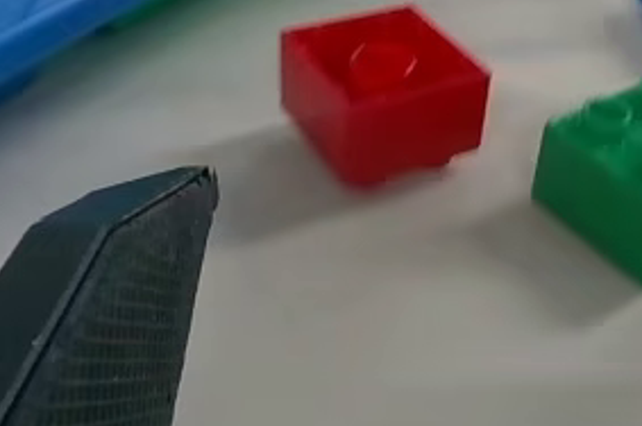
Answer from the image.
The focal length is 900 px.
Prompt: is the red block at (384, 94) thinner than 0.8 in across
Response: no

